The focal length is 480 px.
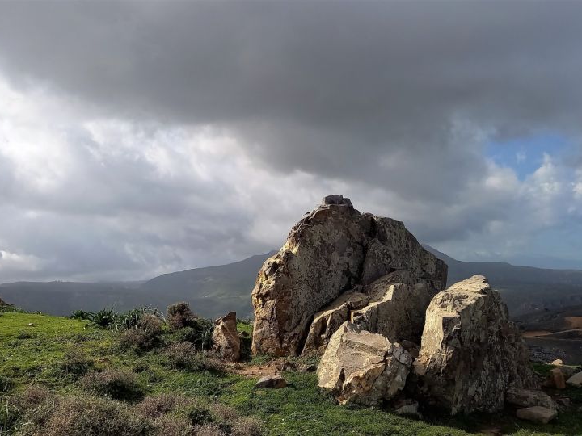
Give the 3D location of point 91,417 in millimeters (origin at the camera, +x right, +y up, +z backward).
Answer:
(-5006, -5037, -12089)

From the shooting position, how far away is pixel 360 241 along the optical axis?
999 inches

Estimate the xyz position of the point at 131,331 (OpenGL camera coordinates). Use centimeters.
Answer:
(-744, -531, -2245)

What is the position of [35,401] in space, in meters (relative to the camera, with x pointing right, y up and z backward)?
(-7.58, -5.46, -14.24)

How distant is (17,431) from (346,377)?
32.5 ft

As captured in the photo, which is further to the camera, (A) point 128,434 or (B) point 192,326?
(B) point 192,326

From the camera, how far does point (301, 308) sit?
74.3 feet

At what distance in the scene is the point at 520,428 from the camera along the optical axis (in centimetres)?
1599

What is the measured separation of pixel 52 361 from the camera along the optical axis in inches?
728

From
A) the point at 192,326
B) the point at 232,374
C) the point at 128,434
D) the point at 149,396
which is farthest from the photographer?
the point at 192,326

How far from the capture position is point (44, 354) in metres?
19.7

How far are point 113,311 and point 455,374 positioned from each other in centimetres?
2004

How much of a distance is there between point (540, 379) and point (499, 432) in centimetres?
693

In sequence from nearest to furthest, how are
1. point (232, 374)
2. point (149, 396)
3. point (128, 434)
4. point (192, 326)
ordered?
1. point (128, 434)
2. point (149, 396)
3. point (232, 374)
4. point (192, 326)

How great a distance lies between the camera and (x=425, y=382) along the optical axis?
16605mm

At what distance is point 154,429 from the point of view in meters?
12.6

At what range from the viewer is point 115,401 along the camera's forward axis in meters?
14.2

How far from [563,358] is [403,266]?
18157 millimetres

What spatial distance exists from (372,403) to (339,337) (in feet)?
9.96

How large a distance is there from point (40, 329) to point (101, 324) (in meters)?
3.78

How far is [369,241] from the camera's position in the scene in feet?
83.7

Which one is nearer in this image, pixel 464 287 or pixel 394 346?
pixel 394 346
